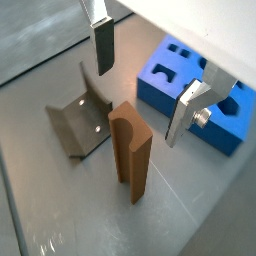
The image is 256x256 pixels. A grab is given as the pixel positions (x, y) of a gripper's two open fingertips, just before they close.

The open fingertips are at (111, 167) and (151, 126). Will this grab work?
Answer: Yes

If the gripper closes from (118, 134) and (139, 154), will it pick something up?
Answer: No

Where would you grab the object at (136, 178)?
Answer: [[108, 124], [152, 166]]

